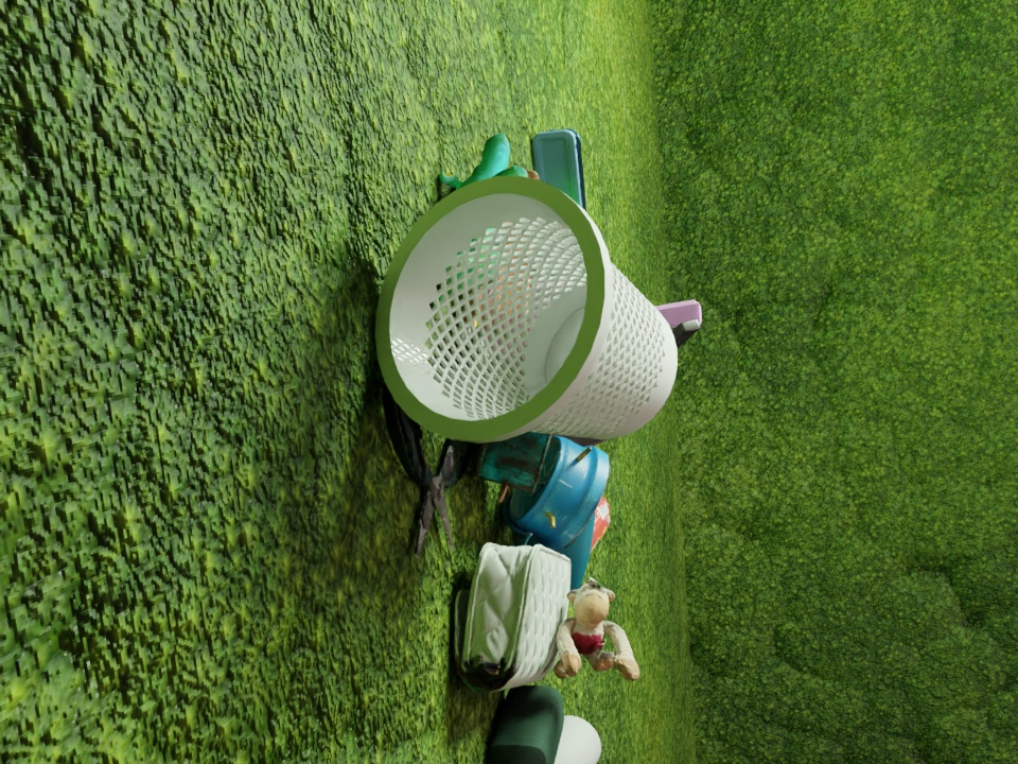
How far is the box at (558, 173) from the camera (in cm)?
130.0
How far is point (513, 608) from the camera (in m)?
0.924
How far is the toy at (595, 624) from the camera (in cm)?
99.5
